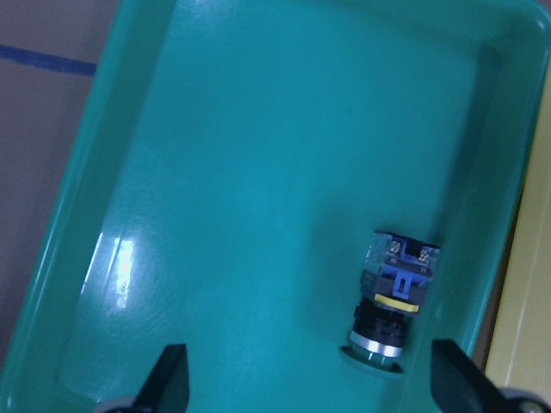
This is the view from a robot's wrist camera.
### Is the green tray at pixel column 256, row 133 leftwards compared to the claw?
yes

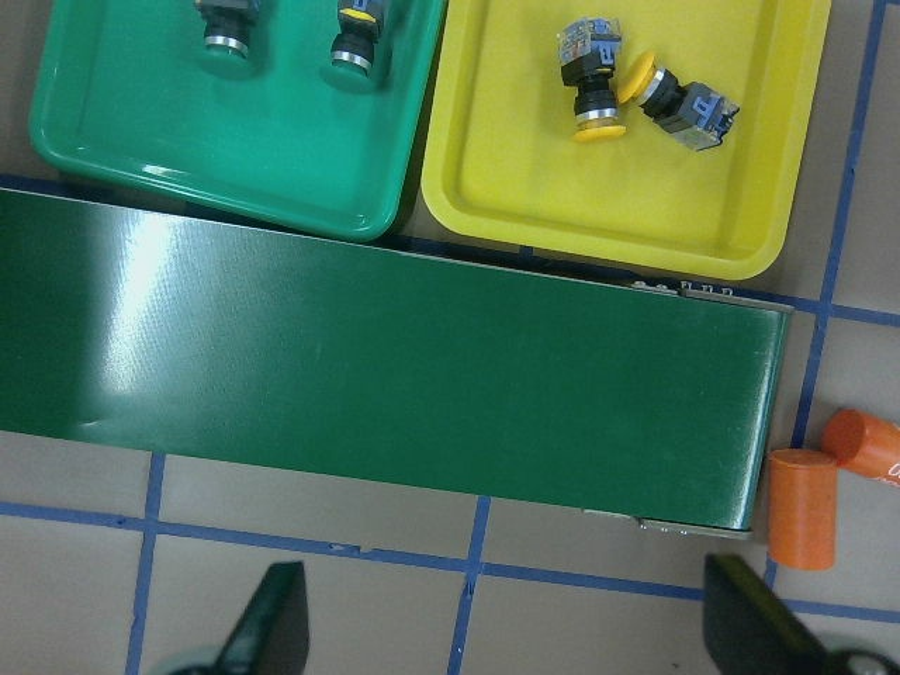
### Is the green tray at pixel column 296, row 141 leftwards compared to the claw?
yes

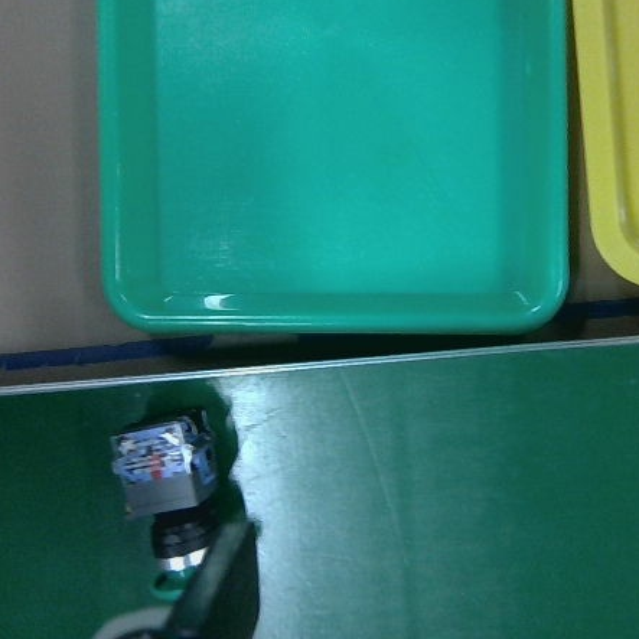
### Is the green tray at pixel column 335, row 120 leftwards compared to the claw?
yes

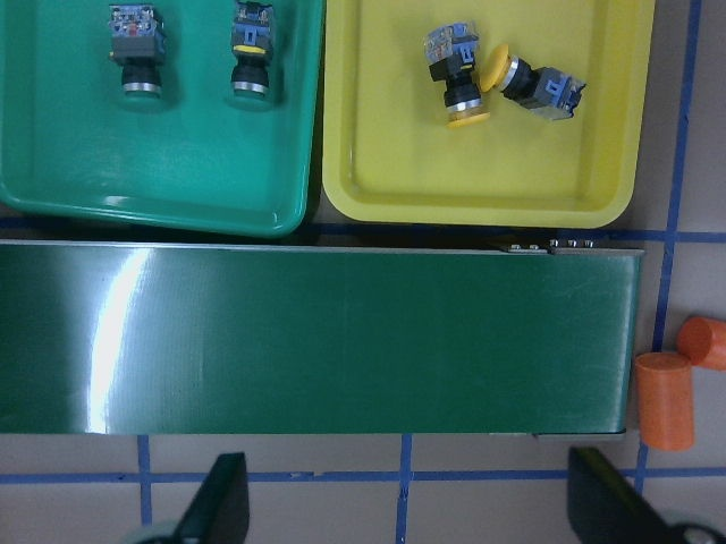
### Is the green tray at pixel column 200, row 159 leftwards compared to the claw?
yes

